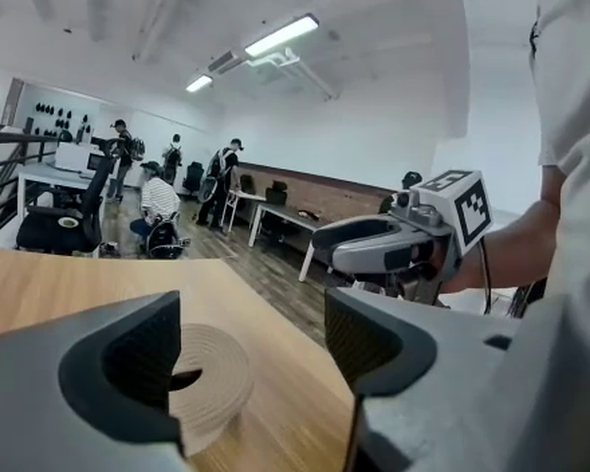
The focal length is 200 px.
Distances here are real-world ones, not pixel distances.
The distance separating point (x=144, y=78) and point (x=93, y=306) is roughly 5.8 metres.
Ranking point (x=238, y=31) and point (x=93, y=306) by depth, the farther comes out as point (x=238, y=31).
In camera coordinates, point (x=144, y=78) has a depth of 3.1 metres.
Point (x=298, y=129) sits 3.4 metres from the camera.
Point (x=148, y=110) appears at a camera distance of 3.5 metres.
The segment joining point (x=142, y=54) and point (x=148, y=110) has a length of 1.4 metres.
